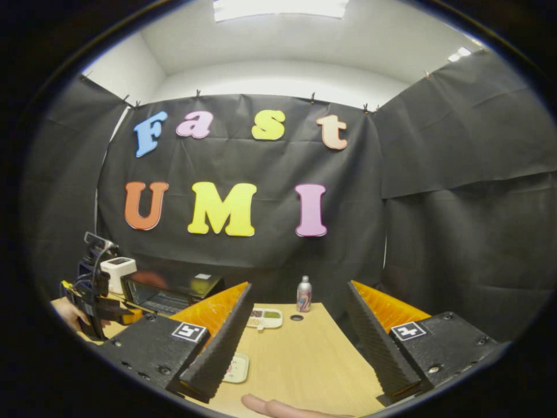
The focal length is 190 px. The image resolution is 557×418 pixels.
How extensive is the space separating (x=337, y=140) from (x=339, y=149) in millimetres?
71

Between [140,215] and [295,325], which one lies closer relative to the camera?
[295,325]

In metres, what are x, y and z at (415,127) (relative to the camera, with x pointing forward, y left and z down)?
(0.658, -0.658, -0.468)

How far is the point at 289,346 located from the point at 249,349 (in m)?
0.128

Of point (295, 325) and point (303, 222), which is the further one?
point (303, 222)

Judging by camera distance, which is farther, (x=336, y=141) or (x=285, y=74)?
(x=285, y=74)

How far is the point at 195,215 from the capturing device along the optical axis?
2.997 feet

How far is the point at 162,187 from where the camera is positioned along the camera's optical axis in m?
0.888

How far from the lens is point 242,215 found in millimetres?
947

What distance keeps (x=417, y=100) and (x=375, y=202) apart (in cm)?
71.4

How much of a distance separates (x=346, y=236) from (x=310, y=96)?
1.086 m

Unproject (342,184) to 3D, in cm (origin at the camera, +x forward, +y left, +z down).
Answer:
(98.0, -34.5, -15.5)

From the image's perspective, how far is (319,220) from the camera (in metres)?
0.946

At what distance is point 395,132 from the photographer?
0.820m

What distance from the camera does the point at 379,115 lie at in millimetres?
957

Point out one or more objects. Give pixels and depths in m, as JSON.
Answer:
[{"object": "oven", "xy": [171, 294], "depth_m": 0.438}]

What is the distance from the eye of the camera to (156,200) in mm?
877

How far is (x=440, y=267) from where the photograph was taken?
511mm
